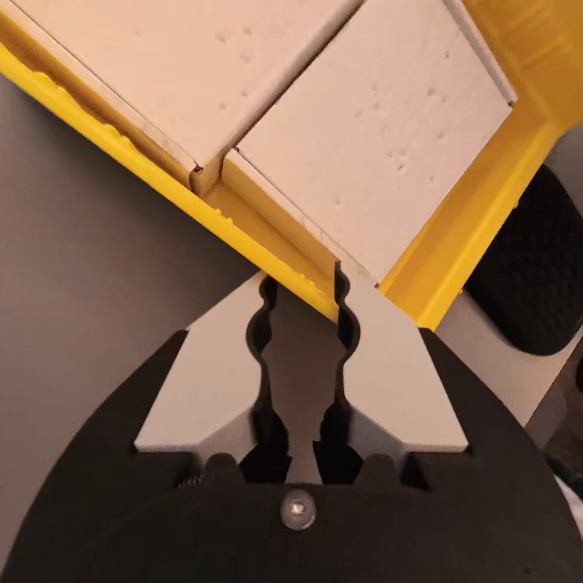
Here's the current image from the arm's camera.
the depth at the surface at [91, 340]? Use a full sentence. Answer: In this image, the depth of the surface at [91, 340] is roughly 19.1 centimeters.
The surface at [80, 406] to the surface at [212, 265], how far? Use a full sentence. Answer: The actual distance between the surface at [80, 406] and the surface at [212, 265] is close to 11.7 centimeters.
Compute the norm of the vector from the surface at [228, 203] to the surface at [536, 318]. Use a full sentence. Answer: The estimated distance from the surface at [536, 318] to the surface at [228, 203] is 28.4 centimeters.
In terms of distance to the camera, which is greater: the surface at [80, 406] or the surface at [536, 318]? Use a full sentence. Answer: Between the surface at [80, 406] and the surface at [536, 318], the one lying at greater depth is the surface at [536, 318].
